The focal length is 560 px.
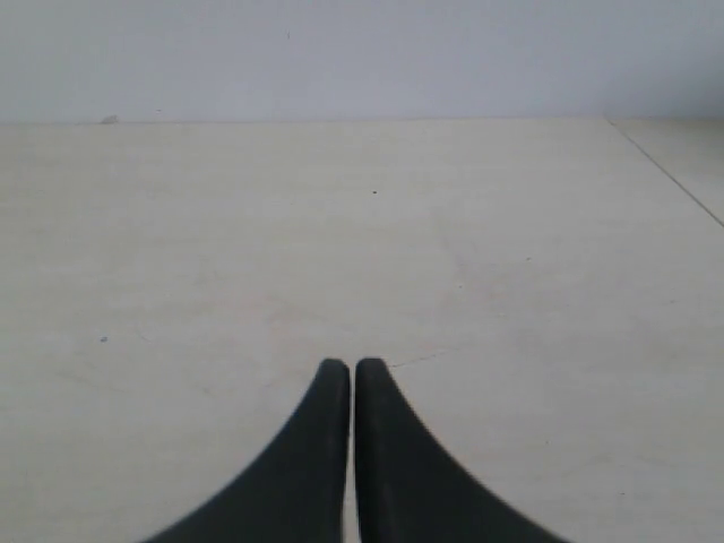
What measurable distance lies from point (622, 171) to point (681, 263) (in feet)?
0.51

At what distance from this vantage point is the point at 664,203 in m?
0.51

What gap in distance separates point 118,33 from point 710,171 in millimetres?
613

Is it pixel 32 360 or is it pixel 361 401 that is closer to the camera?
pixel 361 401

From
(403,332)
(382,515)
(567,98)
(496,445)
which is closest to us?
(382,515)

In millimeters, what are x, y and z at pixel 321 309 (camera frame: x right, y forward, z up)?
(-26, 376, -41)

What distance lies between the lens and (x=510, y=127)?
2.117 feet

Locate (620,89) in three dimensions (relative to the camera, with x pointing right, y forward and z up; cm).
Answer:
(30.9, 66.8, 18.9)

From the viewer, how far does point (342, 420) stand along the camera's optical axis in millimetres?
90

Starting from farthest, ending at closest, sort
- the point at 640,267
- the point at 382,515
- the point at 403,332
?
the point at 640,267
the point at 403,332
the point at 382,515

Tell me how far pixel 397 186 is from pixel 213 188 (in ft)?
0.56

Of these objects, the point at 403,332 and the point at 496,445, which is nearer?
the point at 496,445

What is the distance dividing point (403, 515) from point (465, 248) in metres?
0.39

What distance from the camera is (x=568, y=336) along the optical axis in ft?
1.19

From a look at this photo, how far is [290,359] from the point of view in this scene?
0.34m

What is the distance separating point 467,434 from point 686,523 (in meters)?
0.10

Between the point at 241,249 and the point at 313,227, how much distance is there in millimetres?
63

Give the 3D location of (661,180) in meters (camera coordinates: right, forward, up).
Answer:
(0.292, 0.547, 0.067)

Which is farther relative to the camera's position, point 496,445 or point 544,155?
point 544,155

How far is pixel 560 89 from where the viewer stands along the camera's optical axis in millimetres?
659

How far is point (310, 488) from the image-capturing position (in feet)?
0.23

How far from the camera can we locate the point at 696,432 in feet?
0.99

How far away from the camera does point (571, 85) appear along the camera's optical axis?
2.158 ft
